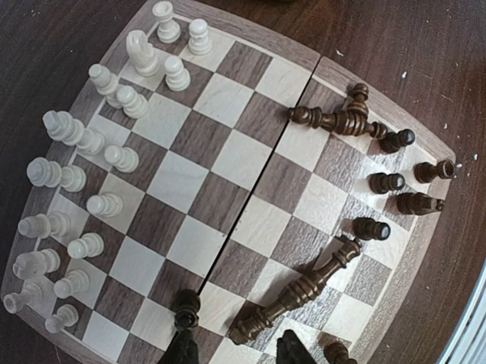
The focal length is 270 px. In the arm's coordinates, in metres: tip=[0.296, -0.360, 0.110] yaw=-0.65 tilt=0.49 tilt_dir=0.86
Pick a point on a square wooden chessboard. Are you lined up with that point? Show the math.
Square wooden chessboard: pixel (240, 197)
Going straight down, the gripper lands at: (234, 292)
Offset right in the image ≈ 0.005 m
Offset up in the image ≈ 0.060 m
Image right, in the arm's axes = (cos(yaw), sin(yaw)) = (cos(-0.65), sin(-0.65)) = (0.796, -0.605)
Image up, in the arm's axes = (-sin(yaw), cos(yaw)) = (0.605, 0.796)
Move = offset right × image right + offset up × image up = 0.005 × (0.796, -0.605) + 0.060 × (0.605, 0.796) = (0.040, 0.045) m
New position = tip + move = (0.296, -0.360) + (0.040, 0.045) = (0.336, -0.315) m
Distance to move = √(0.040² + 0.045²) = 0.060 m
Lined up (within 0.02 m)? 0.060 ≥ 0.02, so no
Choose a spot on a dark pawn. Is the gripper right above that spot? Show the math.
Dark pawn: pixel (382, 183)
Going straight down, the gripper lands at: (234, 292)
Offset right in the image ≈ 0.096 m
Offset up in the image ≈ 0.068 m
Image right, in the arm's axes = (cos(yaw), sin(yaw)) = (cos(-0.65), sin(-0.65)) = (0.796, -0.605)
Image up, in the arm's axes = (-sin(yaw), cos(yaw)) = (0.605, 0.796)
Move = offset right × image right + offset up × image up = 0.096 × (0.796, -0.605) + 0.068 × (0.605, 0.796) = (0.118, -0.004) m
New position = tip + move = (0.296, -0.360) + (0.118, -0.004) = (0.414, -0.364) m
Distance to move = √(0.118² + (-0.004)²) = 0.118 m
Lined up (within 0.02 m)? 0.118 ≥ 0.02, so no
